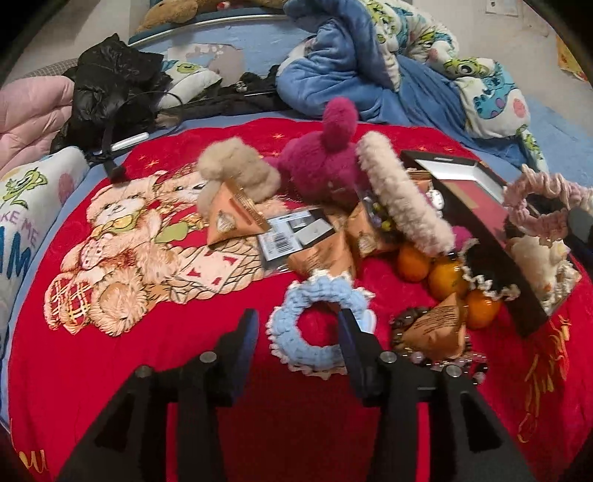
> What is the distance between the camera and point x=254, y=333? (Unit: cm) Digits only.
10.5
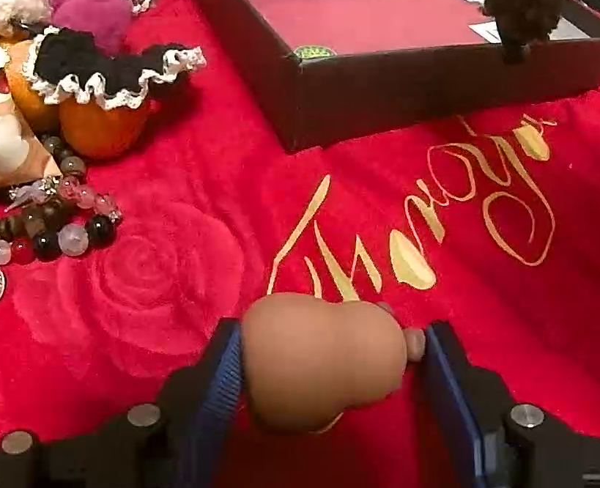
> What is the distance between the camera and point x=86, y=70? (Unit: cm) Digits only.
13.0
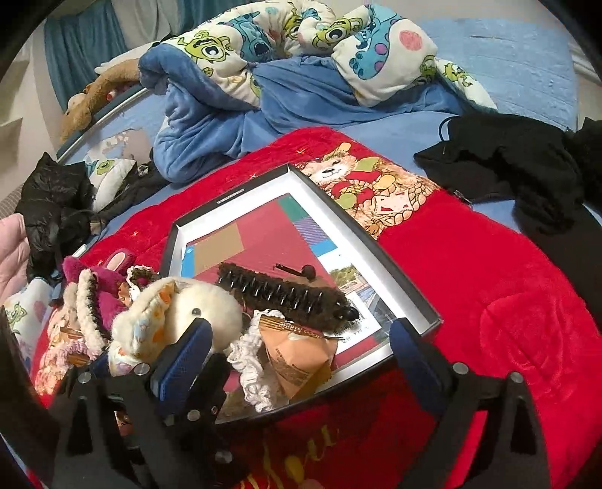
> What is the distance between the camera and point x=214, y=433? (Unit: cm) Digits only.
7.9
